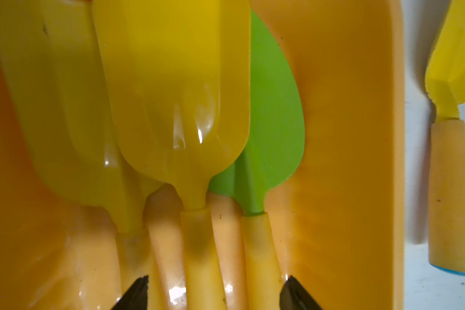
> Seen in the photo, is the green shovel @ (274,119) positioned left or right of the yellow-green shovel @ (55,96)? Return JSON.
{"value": "right"}
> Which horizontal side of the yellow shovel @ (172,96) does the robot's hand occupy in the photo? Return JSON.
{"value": "right"}
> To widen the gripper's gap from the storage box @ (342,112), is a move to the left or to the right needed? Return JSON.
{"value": "left"}
